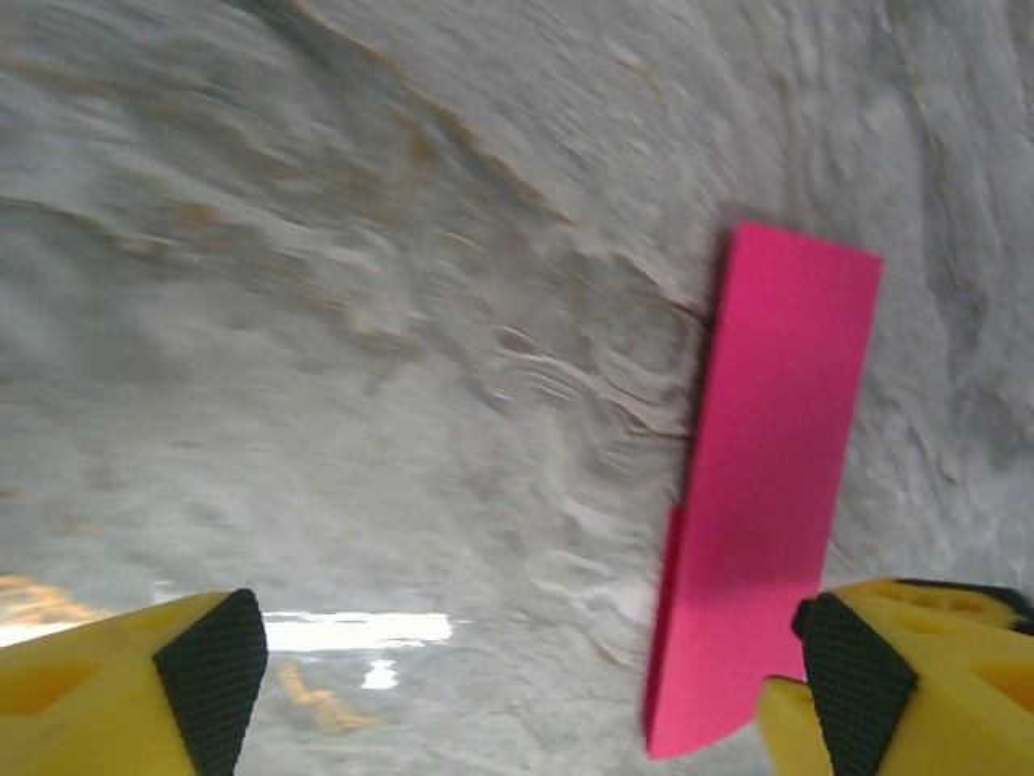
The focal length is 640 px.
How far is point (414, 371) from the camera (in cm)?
15.5
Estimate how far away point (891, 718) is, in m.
0.072
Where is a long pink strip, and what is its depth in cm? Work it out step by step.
Position in the image: (748, 534)
Endpoints: (707, 745), (807, 239)
Size in the image = √((807 - 707)² + (745 - 239)²) = 516 px
Actual size ≈ 20.2 cm
Depth = focal length · actual size / size in the image = 640 · 20.2 / 516 = 25.1 cm
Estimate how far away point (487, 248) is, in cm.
16.0
